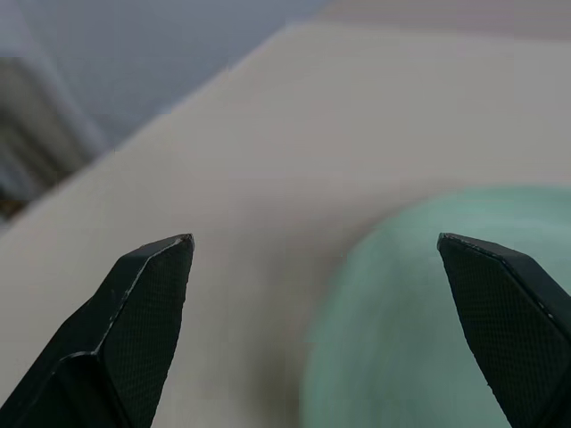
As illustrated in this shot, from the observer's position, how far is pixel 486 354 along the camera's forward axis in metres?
0.079

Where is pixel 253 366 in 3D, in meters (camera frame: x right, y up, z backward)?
(-0.013, -0.061, -0.141)

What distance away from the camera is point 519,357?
6.8cm

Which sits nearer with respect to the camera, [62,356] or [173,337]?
[62,356]

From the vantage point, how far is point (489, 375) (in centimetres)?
7.8

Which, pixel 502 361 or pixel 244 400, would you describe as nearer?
pixel 502 361

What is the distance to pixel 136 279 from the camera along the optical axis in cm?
6.9

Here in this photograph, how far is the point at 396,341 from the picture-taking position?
14.7 cm

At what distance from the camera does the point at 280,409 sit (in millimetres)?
132

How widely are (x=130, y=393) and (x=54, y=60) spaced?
41.98 inches

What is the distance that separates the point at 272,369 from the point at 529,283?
10.3cm

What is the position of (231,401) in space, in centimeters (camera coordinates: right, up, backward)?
(-2.1, -7.0, -13.1)

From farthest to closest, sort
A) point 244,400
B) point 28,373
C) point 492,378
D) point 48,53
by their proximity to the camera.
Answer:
1. point 48,53
2. point 244,400
3. point 492,378
4. point 28,373

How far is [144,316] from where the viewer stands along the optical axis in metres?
0.070

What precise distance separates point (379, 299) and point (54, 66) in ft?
3.413

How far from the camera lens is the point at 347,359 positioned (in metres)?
0.141

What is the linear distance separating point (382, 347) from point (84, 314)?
11.8 centimetres

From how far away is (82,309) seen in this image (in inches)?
2.52

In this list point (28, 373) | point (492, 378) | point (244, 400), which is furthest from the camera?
point (244, 400)

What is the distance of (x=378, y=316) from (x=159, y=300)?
10.6cm

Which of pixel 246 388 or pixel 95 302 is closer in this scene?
pixel 95 302

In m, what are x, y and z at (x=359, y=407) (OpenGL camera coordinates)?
(0.027, -0.071, -0.130)
